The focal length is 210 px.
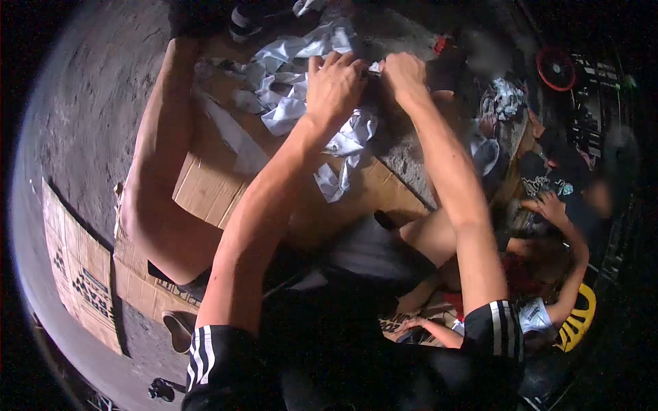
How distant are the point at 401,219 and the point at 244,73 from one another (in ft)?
1.865

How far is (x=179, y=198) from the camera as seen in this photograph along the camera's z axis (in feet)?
1.332

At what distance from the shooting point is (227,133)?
399mm

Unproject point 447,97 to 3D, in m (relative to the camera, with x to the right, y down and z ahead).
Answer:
(0.310, -0.304, 0.461)

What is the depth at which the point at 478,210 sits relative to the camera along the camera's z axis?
0.839ft

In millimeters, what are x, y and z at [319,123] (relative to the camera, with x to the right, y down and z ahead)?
(-22, -117, 278)

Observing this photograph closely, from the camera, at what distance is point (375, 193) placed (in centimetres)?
56.9

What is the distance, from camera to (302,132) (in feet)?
0.907

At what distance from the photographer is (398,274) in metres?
0.505

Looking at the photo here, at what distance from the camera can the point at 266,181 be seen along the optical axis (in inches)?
10.17

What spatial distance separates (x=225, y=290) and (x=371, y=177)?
45.9 cm

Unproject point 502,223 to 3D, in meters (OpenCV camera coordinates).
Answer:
(0.816, 0.078, 0.782)

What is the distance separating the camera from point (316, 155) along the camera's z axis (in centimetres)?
49.4

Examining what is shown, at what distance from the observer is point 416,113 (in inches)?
11.84

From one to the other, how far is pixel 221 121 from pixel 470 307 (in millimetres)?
564
